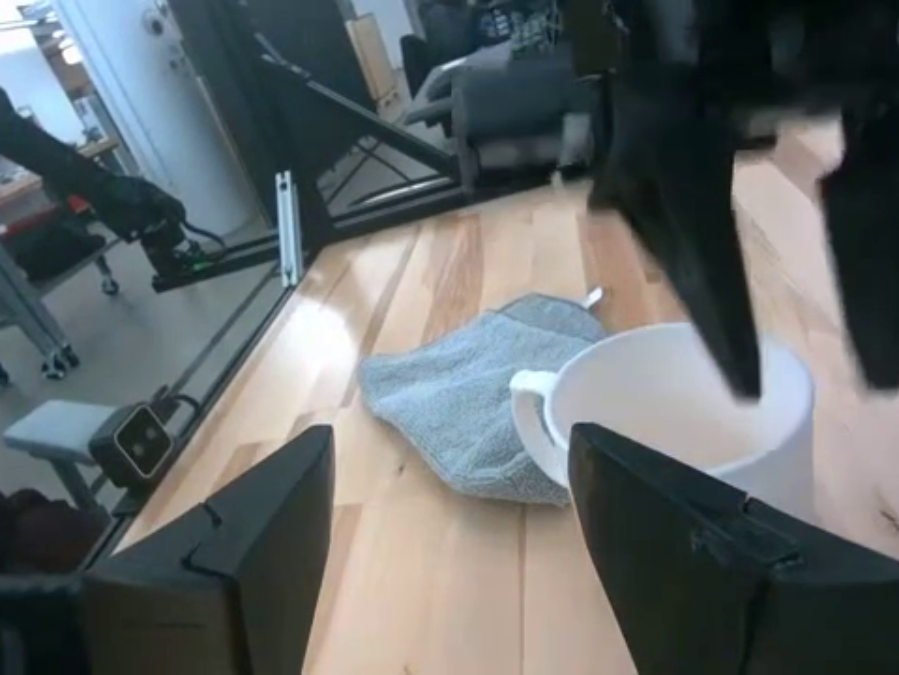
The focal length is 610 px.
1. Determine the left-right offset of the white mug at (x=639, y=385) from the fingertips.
right by 8.8 cm
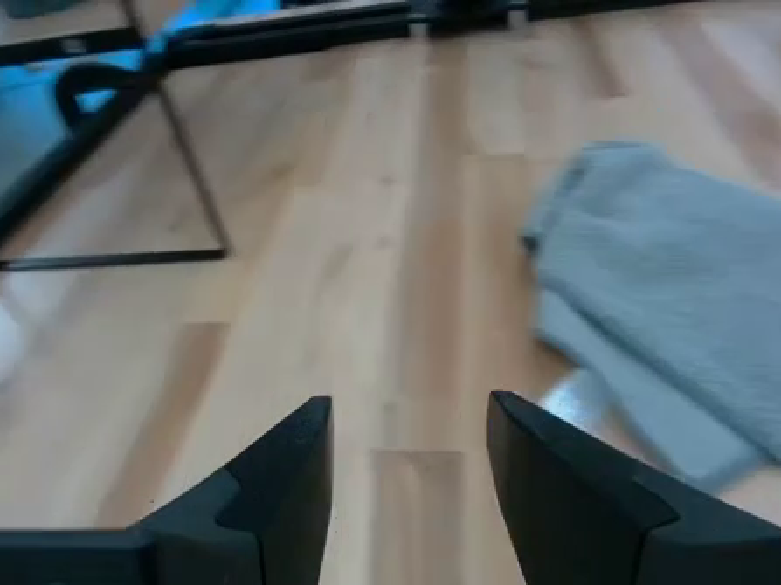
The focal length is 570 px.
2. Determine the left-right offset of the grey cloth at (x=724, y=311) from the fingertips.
right by 16.2 cm
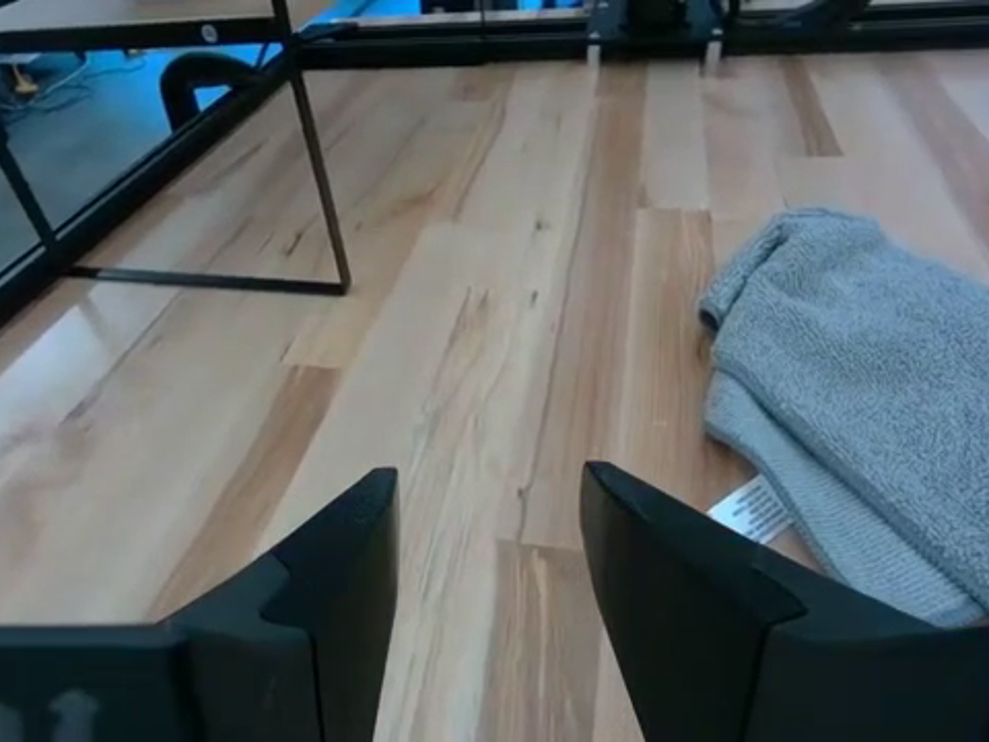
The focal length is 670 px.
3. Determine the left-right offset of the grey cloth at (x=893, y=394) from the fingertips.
right by 18.0 cm
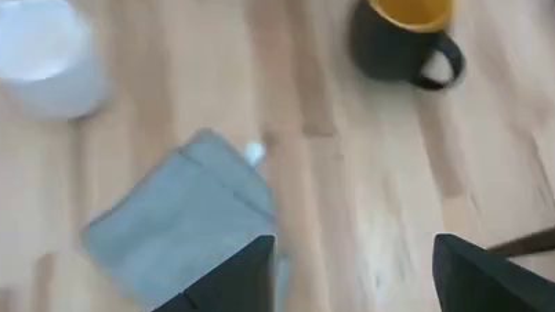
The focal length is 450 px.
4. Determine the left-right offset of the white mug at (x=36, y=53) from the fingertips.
left by 24.7 cm
